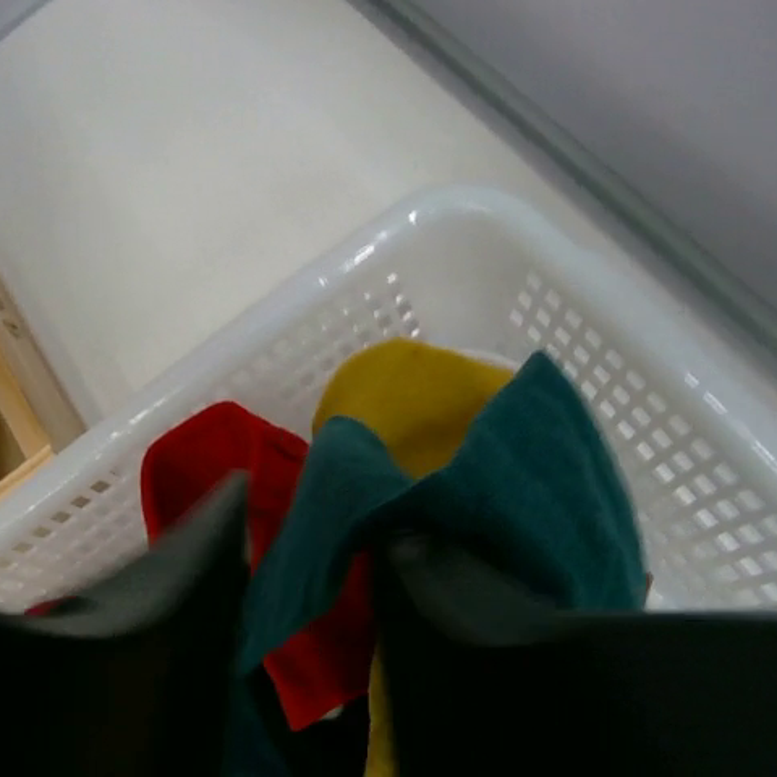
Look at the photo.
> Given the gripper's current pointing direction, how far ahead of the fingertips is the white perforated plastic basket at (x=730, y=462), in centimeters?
About 3.3 centimeters.
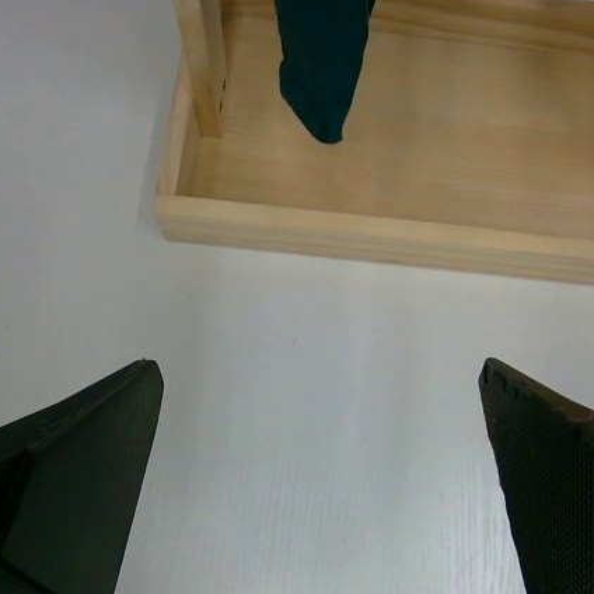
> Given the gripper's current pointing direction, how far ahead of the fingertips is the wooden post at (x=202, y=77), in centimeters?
About 28.6 centimeters.
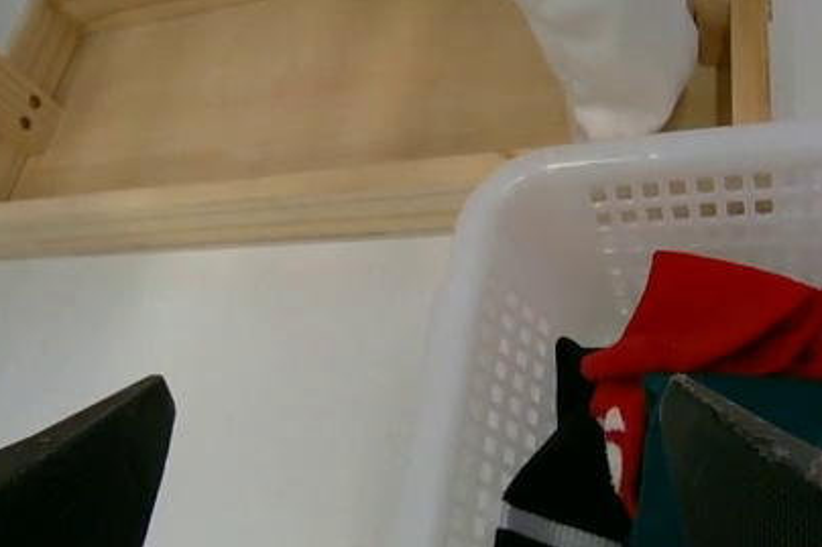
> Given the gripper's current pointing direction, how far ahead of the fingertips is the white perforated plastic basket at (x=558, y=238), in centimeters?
About 15.1 centimeters.
